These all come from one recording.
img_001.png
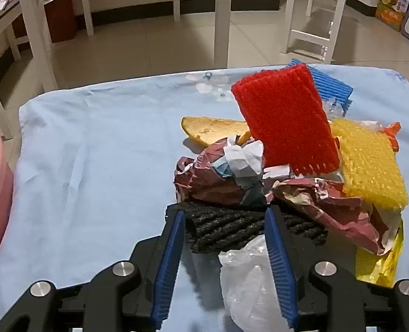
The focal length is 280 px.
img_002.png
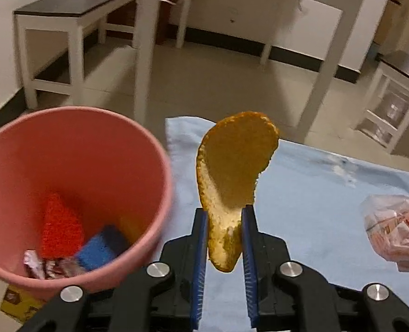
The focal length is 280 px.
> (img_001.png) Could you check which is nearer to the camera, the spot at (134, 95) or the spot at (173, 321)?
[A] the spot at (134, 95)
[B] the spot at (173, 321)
B
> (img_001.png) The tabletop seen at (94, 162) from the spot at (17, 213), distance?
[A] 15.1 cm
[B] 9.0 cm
B
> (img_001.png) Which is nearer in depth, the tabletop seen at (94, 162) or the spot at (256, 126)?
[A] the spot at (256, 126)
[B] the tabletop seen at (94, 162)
A
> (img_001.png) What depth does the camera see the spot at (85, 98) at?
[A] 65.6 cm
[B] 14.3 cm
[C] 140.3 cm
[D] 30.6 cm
D
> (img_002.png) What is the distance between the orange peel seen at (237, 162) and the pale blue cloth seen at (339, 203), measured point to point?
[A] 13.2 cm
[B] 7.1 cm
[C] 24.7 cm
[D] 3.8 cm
C
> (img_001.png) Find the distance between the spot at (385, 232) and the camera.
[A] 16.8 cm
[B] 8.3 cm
A
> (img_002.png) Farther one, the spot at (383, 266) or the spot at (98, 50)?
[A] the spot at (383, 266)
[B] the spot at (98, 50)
B
